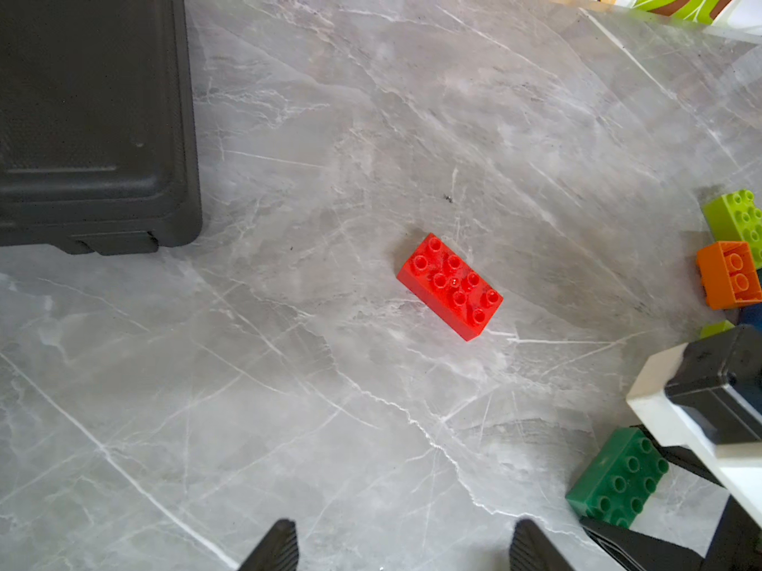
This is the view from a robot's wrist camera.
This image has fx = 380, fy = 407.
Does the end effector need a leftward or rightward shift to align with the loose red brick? right
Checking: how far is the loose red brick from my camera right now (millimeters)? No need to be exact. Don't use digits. two hundred forty millimetres
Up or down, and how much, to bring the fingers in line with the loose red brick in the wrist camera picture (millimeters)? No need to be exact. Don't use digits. up by four millimetres
